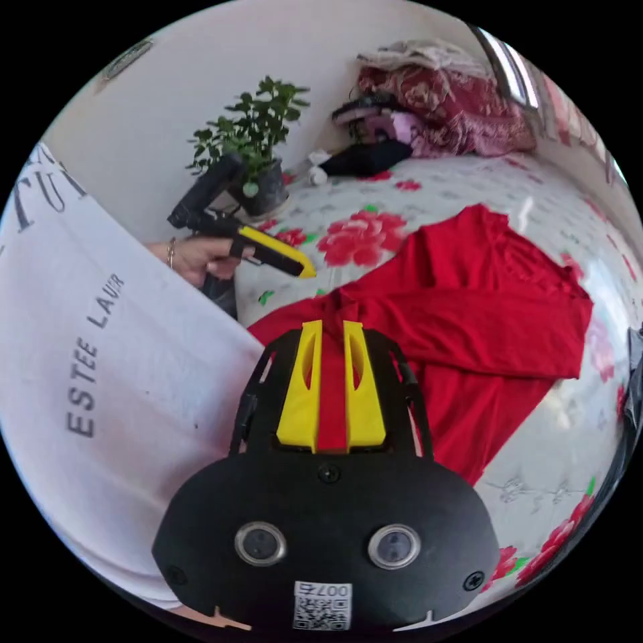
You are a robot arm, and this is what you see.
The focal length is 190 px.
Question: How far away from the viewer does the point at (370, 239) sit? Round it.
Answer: Roughly 36 centimeters

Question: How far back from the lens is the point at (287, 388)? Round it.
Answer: Roughly 8 centimeters

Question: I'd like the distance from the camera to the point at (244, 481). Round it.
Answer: Roughly 4 centimeters

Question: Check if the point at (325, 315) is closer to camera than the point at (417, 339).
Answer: No

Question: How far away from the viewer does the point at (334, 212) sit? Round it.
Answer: Roughly 46 centimeters

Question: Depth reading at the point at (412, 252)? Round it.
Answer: Roughly 29 centimeters

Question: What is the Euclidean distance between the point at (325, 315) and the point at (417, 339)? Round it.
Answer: Roughly 14 centimeters

